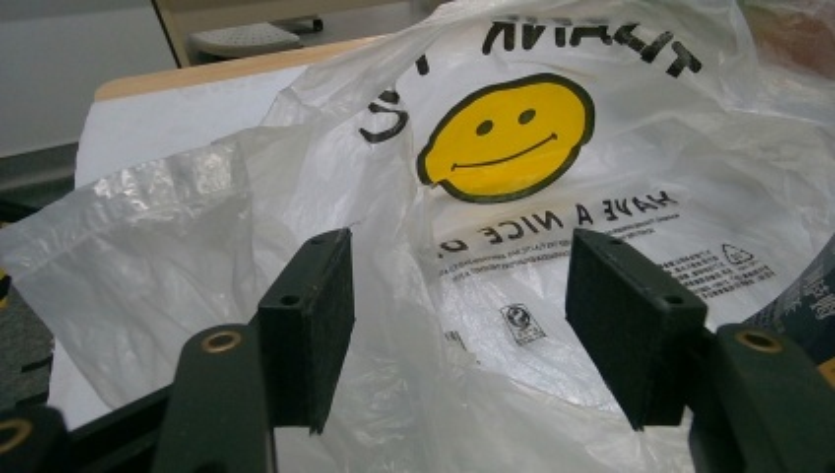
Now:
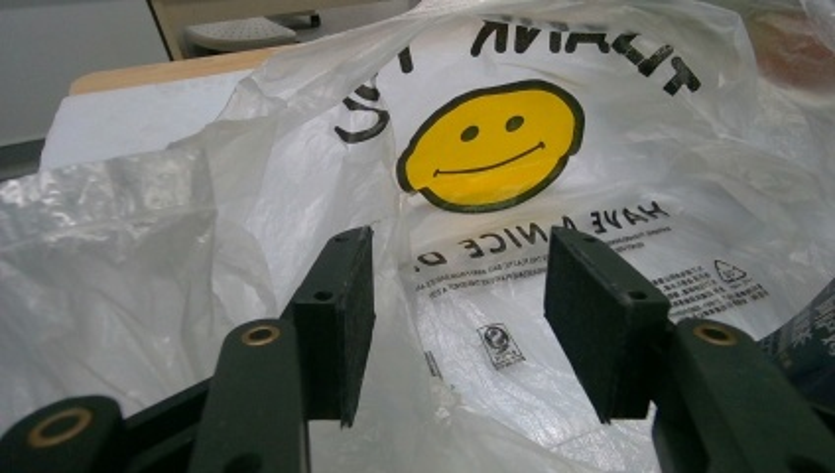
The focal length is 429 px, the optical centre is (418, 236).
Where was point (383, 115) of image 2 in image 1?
[402, 115]
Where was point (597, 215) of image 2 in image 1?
[609, 204]
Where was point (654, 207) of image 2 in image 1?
[663, 196]
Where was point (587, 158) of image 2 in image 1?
[598, 149]
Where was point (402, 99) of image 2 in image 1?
[421, 100]
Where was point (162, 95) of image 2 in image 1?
[185, 99]
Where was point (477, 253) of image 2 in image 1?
[496, 239]
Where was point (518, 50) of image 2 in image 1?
[526, 46]
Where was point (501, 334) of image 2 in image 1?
[522, 313]
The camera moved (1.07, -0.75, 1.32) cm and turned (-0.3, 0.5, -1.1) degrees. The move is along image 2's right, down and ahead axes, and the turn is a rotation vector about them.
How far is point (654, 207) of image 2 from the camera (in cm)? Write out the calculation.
In image 1: (663, 196)
Lens distortion: small
Corrected for the turn = (663, 196) rotated by (0.3, -0.5, 1.1) degrees = (659, 199)
Shift in y = 199 - 207 = -8 px, too small to triangulate
Estimated depth ≈ 28.0 cm
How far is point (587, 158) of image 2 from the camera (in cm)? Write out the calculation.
In image 1: (598, 149)
Lens distortion: small
Corrected for the turn = (598, 149) rotated by (0.3, -0.5, 1.1) degrees = (595, 150)
Shift in x = 595 - 587 = 8 px, too small to triangulate
Estimated depth ≈ 27.7 cm
